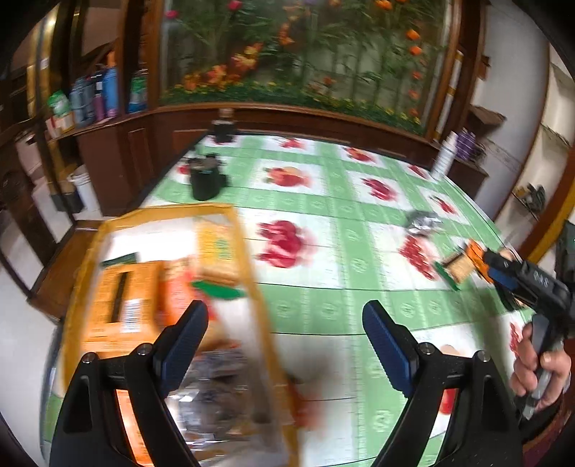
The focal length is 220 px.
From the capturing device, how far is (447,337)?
0.207m

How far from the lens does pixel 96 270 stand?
7.56 inches

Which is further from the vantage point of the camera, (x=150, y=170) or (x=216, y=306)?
(x=150, y=170)

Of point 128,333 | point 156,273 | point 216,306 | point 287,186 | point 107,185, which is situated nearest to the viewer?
point 128,333

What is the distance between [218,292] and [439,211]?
0.499 metres

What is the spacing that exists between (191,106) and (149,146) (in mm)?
393

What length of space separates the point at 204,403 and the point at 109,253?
225mm

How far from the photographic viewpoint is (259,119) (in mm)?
1108

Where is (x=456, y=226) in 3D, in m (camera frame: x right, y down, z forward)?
(0.396, -0.034, 0.398)

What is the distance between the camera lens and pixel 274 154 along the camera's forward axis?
507 mm

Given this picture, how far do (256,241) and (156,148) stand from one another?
134.1 cm

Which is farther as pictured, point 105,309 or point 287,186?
point 287,186

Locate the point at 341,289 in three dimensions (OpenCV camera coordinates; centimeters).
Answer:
(6.5, 5.7, 25.2)

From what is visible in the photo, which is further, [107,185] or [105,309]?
[107,185]

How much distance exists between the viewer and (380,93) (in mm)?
1070

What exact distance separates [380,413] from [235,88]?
1.414m

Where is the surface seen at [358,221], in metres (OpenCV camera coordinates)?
(0.119, -0.033, 0.350)

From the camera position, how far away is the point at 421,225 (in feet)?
1.029

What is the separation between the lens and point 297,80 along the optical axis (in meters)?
1.029

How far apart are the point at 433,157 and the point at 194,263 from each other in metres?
1.648

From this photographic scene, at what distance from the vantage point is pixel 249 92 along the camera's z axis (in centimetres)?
105.1

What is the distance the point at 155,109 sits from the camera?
0.987 metres

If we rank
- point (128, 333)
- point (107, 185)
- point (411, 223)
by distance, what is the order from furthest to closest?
1. point (107, 185)
2. point (411, 223)
3. point (128, 333)
